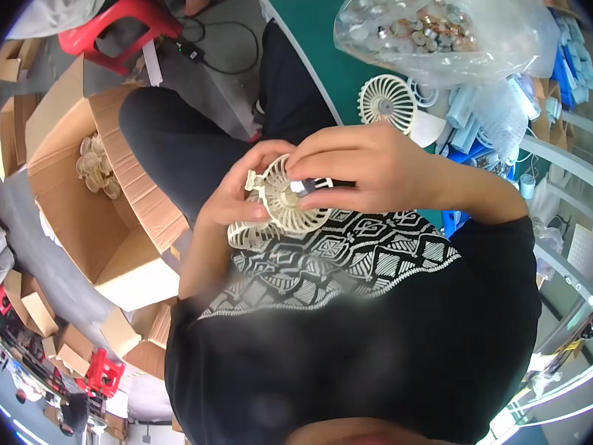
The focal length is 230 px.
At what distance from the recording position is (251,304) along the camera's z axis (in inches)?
10.28

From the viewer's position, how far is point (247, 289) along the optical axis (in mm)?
280

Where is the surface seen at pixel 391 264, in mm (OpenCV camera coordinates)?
(107, 47, 238)

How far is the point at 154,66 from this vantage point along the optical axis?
0.596 m

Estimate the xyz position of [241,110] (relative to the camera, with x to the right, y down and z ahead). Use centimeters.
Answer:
(-23.2, -46.8, 84.9)

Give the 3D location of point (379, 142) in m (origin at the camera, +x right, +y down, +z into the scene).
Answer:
(0.059, -0.058, 0.149)

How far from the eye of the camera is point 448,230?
387mm

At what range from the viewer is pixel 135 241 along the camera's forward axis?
915mm

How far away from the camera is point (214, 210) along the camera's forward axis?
0.282 metres

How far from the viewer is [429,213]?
38.7cm

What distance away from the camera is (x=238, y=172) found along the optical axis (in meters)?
0.258

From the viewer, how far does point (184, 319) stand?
0.260m

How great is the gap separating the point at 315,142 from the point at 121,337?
3.882ft
